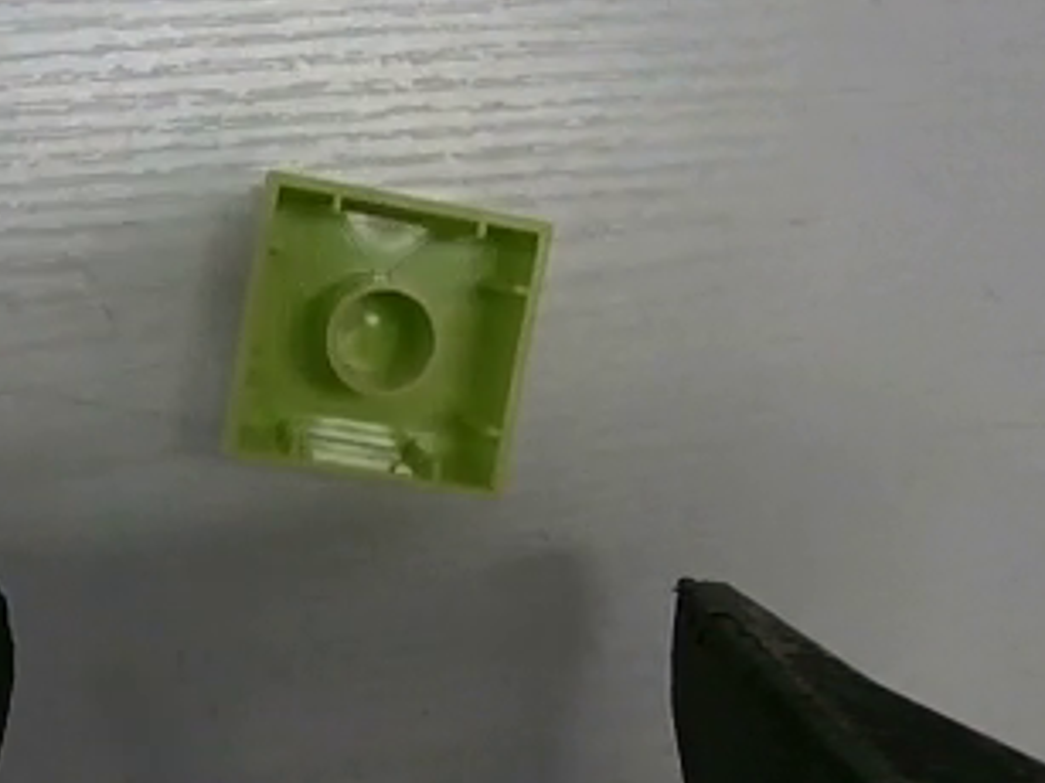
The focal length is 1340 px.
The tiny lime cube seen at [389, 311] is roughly 3.1 cm across.
